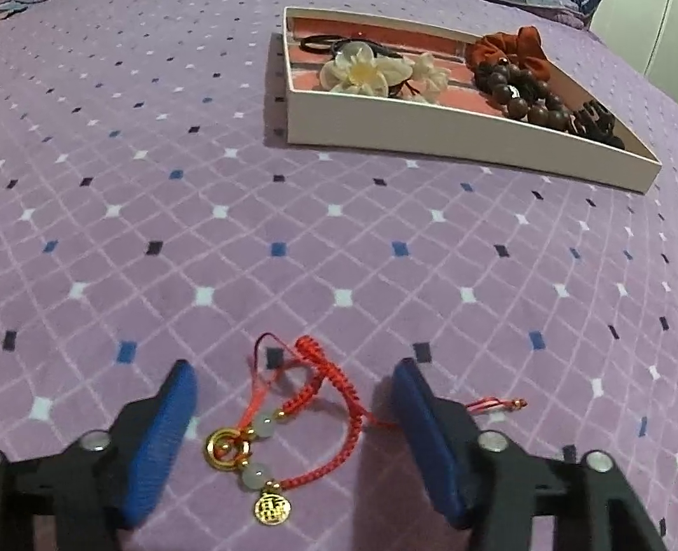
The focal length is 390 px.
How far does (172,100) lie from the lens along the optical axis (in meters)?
0.24

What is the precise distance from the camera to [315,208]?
182 millimetres

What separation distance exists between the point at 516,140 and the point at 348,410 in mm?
201

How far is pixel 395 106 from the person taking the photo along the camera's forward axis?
8.03 inches

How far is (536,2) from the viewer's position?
92.9 cm

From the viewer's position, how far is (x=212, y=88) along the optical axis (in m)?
0.26

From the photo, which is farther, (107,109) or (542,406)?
(107,109)

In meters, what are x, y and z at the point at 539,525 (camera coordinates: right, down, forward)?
(0.070, 0.084, 0.100)

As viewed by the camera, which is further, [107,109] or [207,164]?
[107,109]

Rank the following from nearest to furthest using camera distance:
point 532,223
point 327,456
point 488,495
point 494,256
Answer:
point 488,495
point 327,456
point 494,256
point 532,223

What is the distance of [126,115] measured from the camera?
0.23 metres

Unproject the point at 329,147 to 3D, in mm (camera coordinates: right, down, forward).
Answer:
(-4, -74, 221)

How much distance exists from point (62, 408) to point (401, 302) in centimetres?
13.0

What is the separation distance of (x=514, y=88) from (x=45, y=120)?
41.2 centimetres

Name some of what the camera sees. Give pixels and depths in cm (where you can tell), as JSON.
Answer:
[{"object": "red cord bracelet", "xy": [292, 429]}, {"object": "white tray", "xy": [451, 133], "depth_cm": 22.0}]

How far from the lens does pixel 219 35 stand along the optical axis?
35.5 cm

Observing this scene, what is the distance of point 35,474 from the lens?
55 millimetres

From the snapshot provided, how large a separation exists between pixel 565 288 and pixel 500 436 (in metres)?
0.12
